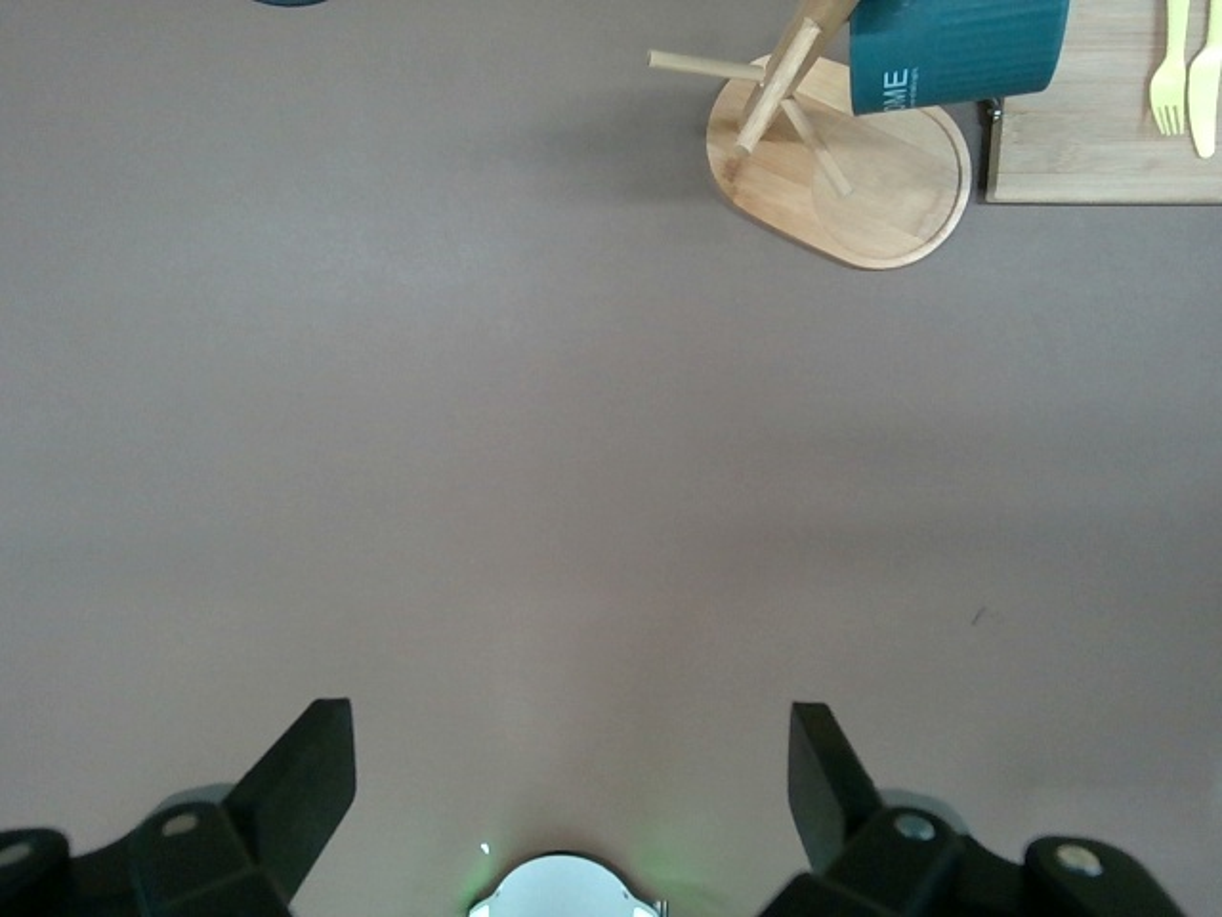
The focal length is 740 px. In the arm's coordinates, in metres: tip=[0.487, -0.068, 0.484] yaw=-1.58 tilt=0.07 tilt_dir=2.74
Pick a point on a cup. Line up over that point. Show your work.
Cup: pixel (953, 50)
Spot straight below the gripper: (620, 453)
Error right in the picture ≈ 0.173 m
Error up in the picture ≈ 0.231 m
Picture right, in the arm's axes = (cos(yaw), sin(yaw)) = (cos(-1.58), sin(-1.58)) = (-0.009, -1.000)
Picture up, in the arm's axes = (-sin(yaw), cos(yaw)) = (1.000, -0.009)
Move = error right · picture right + error up · picture up = 0.173 · (-0.009, -1.000) + 0.231 · (1.000, -0.009) = (0.229, -0.175) m
Goal = tip + move = (0.487, -0.068) + (0.229, -0.175) = (0.716, -0.243) m
Length of the move = √(0.229² + (-0.175)²) = 0.288 m
Lined up to begin with (within 0.02 m)? 0.288 ≥ 0.02, so no
